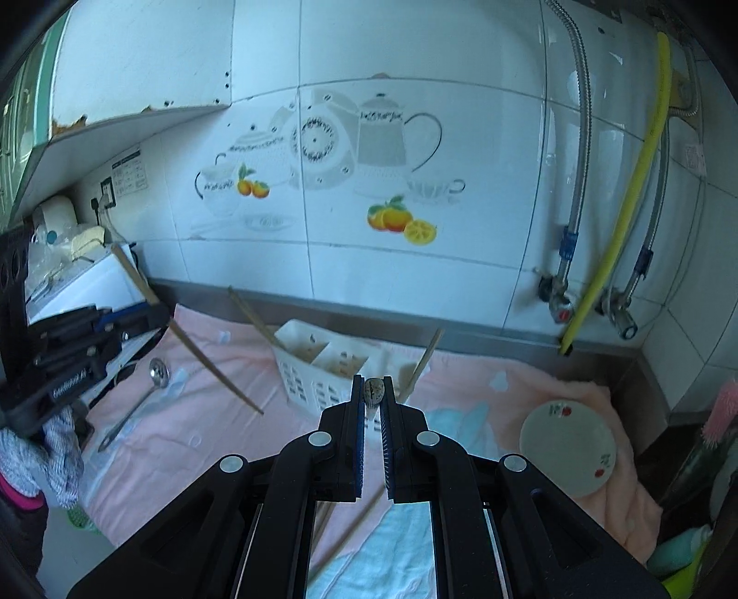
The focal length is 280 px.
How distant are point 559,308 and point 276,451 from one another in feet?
1.470

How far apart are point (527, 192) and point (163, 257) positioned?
2.449ft

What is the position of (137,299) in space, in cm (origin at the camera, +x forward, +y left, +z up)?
(50.0, 53.6, 3.3)

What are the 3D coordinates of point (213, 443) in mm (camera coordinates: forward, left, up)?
(374, 249, -209)

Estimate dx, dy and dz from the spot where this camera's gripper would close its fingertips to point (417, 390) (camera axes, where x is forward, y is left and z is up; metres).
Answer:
(0.345, -0.084, -0.096)

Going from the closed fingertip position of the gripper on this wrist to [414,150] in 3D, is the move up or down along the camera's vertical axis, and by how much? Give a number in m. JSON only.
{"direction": "up", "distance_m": 0.247}

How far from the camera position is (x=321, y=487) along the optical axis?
0.206 feet

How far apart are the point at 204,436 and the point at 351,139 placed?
504 millimetres

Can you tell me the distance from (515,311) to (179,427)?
1.966 ft

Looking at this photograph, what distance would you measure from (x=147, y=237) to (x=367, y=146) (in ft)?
1.912

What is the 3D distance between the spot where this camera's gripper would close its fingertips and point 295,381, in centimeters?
28.2

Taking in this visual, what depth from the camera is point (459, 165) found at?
0.316 m

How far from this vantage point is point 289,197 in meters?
0.400

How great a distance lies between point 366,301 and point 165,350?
47.0 centimetres

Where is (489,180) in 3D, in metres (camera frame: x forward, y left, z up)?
(0.316, -0.157, 0.173)

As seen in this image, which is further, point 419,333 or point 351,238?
point 419,333

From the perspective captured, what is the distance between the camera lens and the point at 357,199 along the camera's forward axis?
380mm

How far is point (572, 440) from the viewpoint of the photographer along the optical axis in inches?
13.66

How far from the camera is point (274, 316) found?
517mm

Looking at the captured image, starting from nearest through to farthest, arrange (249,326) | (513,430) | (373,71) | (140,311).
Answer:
1. (140,311)
2. (373,71)
3. (513,430)
4. (249,326)

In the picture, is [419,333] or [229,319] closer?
[419,333]

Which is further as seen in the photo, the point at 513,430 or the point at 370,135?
the point at 513,430

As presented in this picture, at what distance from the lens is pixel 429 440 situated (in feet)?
0.243

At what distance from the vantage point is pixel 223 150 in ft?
1.218

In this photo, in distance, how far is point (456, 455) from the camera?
0.067m

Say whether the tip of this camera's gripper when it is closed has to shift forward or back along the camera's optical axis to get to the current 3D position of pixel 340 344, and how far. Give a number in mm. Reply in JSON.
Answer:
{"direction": "forward", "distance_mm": 258}

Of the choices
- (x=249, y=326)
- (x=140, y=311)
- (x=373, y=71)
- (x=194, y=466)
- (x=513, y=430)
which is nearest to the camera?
(x=140, y=311)
